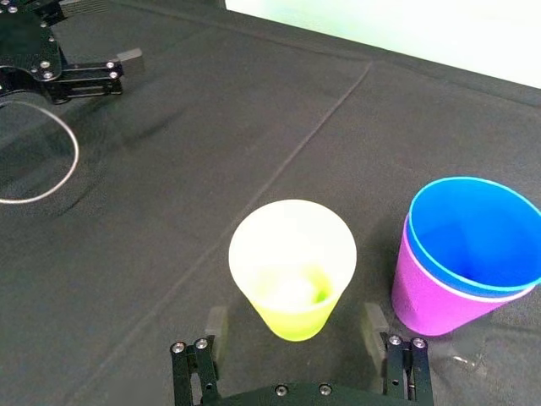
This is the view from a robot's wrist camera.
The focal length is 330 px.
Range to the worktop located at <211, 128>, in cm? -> 36.1cm.
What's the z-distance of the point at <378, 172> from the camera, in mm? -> It's about 305mm away.
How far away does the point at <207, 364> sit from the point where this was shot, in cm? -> 14.3cm from the camera.
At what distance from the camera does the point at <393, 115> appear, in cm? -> The camera is 35.1cm from the point at <393, 115>.
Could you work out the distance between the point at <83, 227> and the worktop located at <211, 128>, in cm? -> My estimate is 16.0cm.
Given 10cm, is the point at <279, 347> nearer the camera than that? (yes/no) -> No
